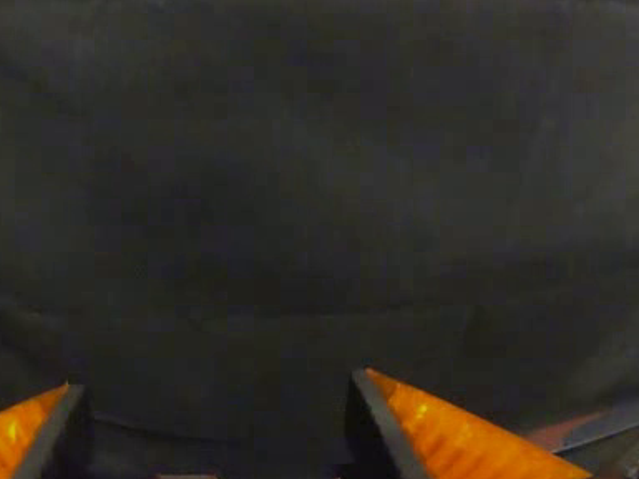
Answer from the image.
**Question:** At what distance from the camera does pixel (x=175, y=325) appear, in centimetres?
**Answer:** 56.9 cm

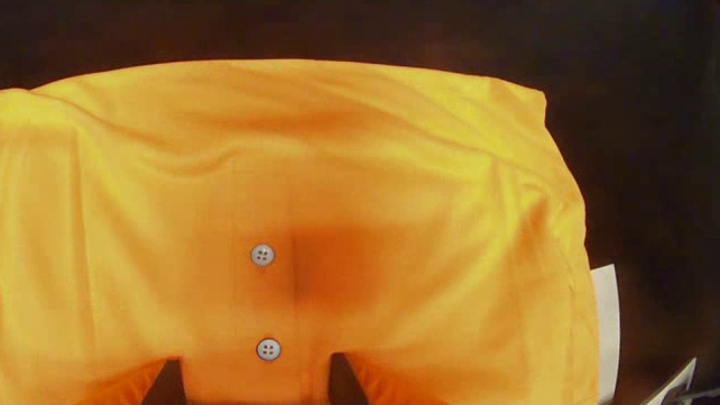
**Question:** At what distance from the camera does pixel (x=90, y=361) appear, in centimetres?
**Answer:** 12.1 cm

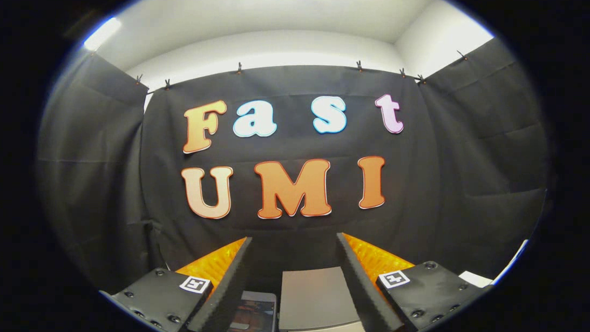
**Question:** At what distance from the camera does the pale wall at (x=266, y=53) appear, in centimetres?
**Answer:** 119.8 cm

